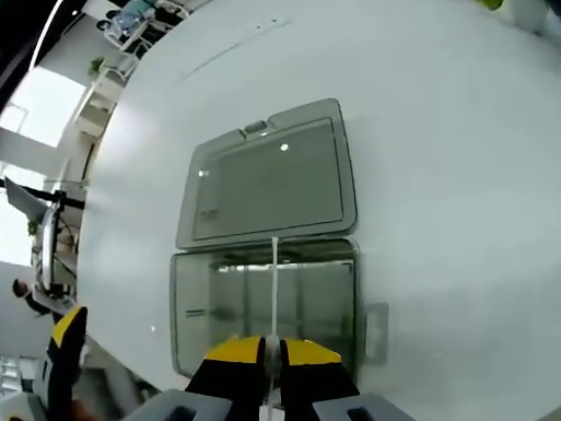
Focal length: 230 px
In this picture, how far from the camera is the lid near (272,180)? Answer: 18.6 cm
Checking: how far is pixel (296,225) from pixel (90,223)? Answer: 62.4 cm
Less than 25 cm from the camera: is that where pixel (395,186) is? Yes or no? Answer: Yes
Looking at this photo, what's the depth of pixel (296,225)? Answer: 16.1 cm
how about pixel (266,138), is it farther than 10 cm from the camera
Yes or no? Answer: Yes
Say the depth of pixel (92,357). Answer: 103.8 cm
